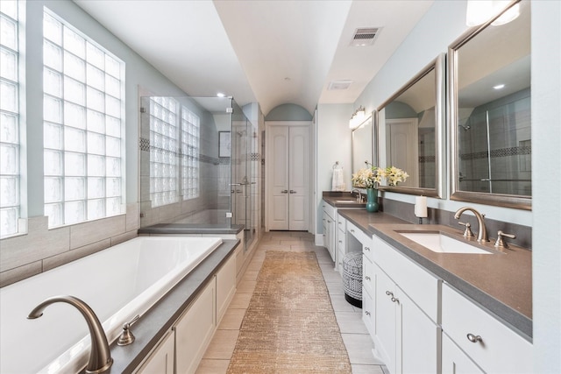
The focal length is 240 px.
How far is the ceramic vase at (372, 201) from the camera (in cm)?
264.1
